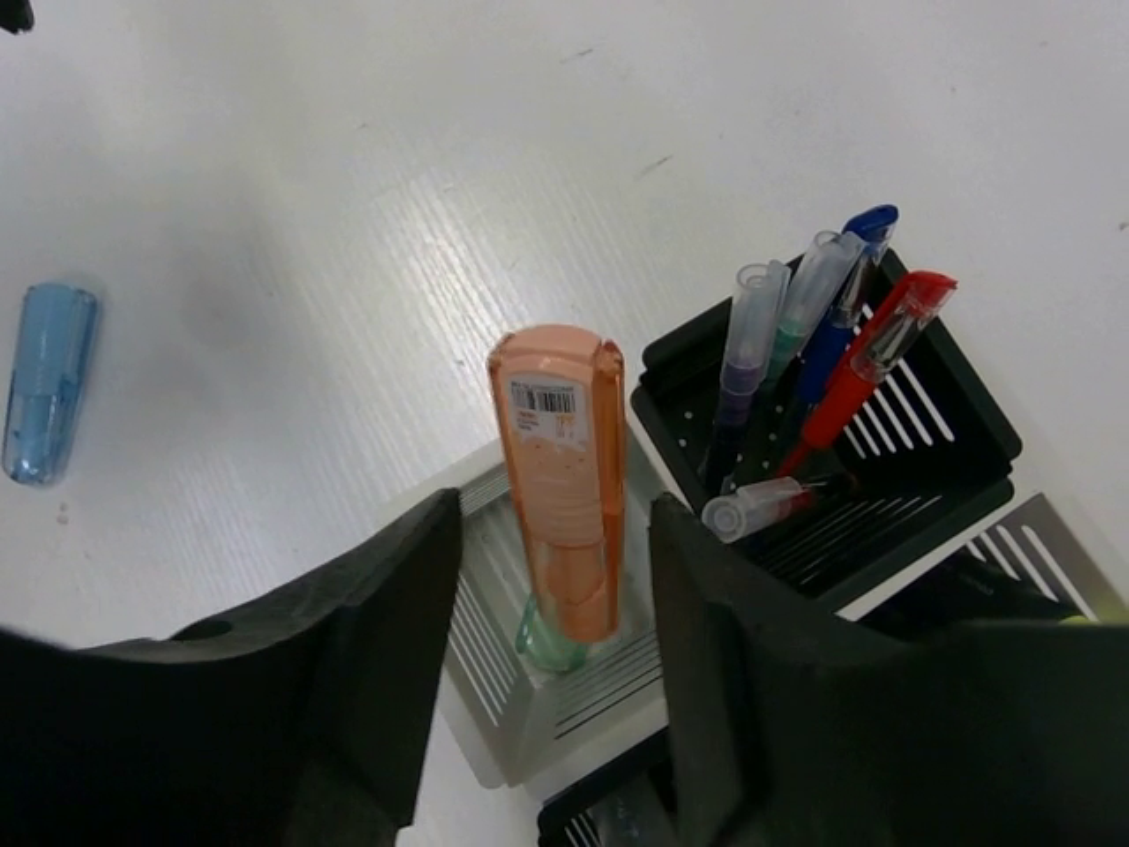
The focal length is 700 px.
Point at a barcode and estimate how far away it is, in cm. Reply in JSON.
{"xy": [526, 397], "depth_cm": 11.8}
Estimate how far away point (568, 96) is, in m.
0.315
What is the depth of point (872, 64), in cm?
31.6
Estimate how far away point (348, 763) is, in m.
0.080
